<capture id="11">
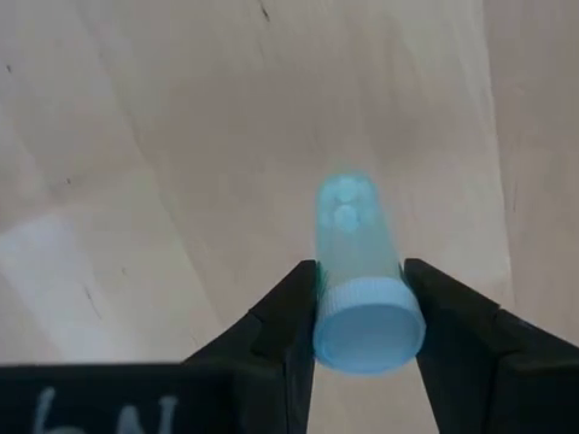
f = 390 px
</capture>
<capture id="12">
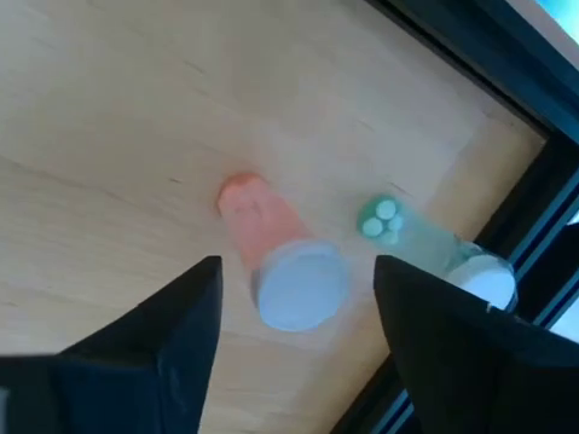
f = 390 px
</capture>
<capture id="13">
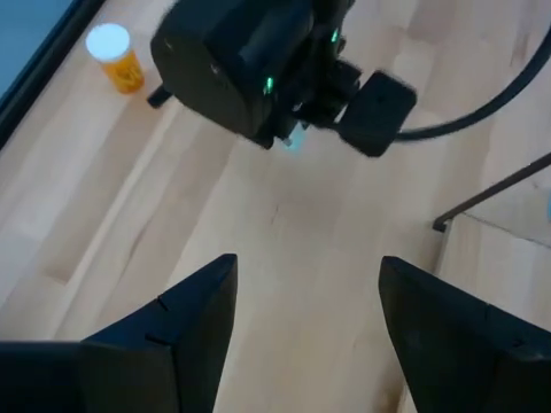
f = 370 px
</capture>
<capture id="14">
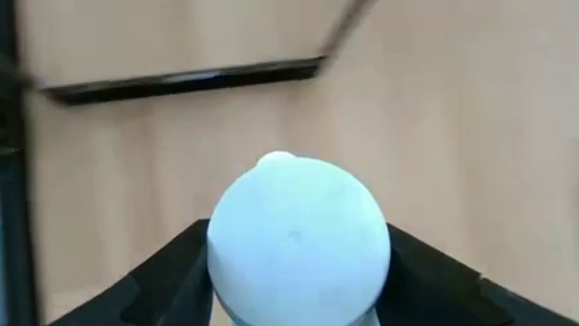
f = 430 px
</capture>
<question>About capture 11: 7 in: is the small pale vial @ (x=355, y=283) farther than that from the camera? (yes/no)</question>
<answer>no</answer>
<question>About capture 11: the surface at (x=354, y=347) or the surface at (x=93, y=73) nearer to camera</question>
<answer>the surface at (x=354, y=347)</answer>
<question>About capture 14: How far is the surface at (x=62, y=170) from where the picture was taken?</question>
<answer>around 12.3 in</answer>
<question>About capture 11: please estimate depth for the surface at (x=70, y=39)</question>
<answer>around 6.0 in</answer>
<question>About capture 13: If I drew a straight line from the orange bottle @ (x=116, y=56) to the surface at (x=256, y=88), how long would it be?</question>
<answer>around 11.5 in</answer>
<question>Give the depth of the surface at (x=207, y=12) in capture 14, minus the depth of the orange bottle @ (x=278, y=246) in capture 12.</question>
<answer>7.5 in</answer>
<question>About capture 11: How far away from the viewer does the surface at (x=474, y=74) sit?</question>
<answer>around 5.4 in</answer>
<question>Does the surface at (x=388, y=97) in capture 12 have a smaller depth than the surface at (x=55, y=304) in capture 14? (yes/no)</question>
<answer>yes</answer>
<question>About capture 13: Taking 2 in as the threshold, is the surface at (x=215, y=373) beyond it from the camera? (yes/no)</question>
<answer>yes</answer>
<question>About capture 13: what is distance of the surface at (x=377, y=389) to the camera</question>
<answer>around 14.3 in</answer>
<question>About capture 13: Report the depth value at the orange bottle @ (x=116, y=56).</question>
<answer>around 15.4 in</answer>
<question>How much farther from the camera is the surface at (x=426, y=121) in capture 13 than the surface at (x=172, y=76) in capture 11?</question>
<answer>11.9 in</answer>
